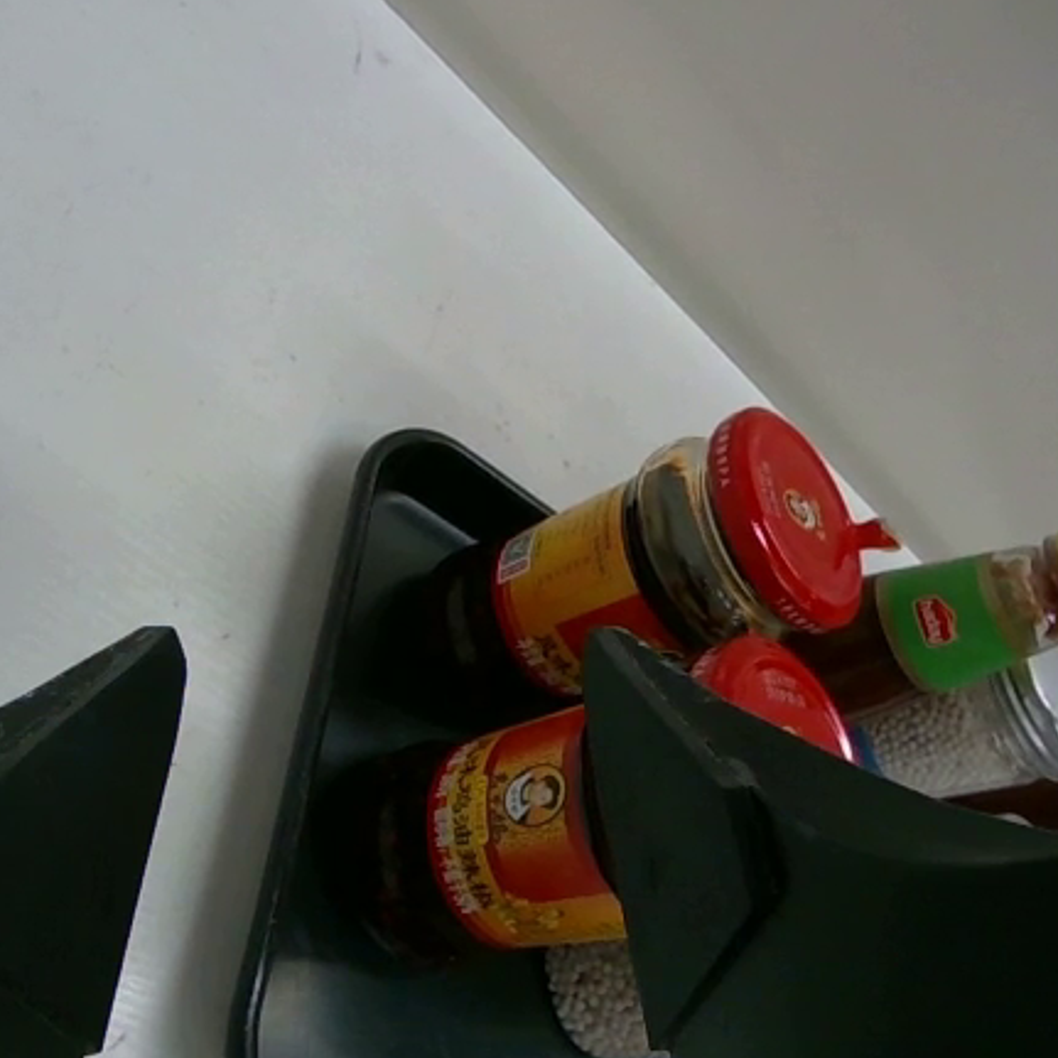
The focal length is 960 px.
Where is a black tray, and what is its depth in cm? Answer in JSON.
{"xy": [342, 1034], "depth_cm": 26.4}
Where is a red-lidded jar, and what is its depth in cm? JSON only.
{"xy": [730, 541], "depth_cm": 24.9}
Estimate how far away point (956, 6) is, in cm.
46.6
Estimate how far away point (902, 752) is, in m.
0.340
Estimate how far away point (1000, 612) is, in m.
0.279
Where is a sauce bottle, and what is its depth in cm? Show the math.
Location: (936, 627)
Edges: (953, 559), (984, 675)
Size in the image = √((984 - 953)² + (675 - 559)²) = 120 px
Actual size ≈ 3.6 cm
Depth = focal length · actual size / size in the image = 960 · 3.6 / 120 = 28.8 cm
